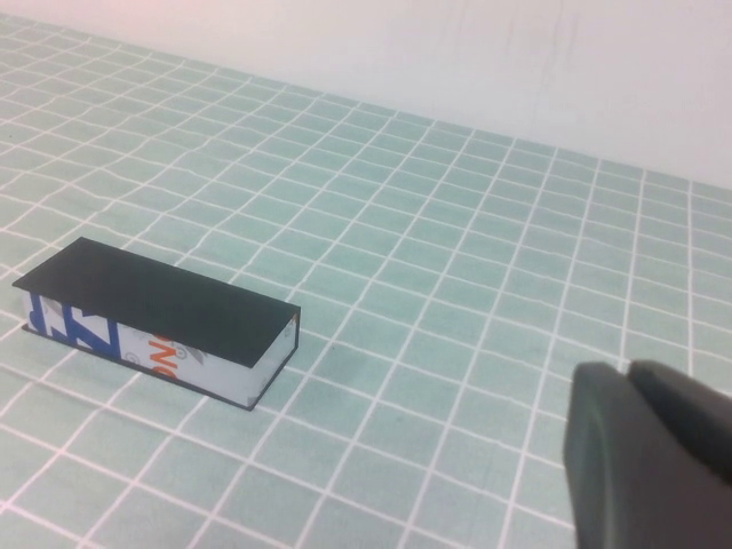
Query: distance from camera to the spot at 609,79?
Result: 78.3 cm
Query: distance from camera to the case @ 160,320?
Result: 44.8 cm
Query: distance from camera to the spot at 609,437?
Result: 9.3 cm
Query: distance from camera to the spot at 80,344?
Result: 46.9 cm
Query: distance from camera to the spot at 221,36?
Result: 93.8 cm
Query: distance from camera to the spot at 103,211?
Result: 63.0 cm
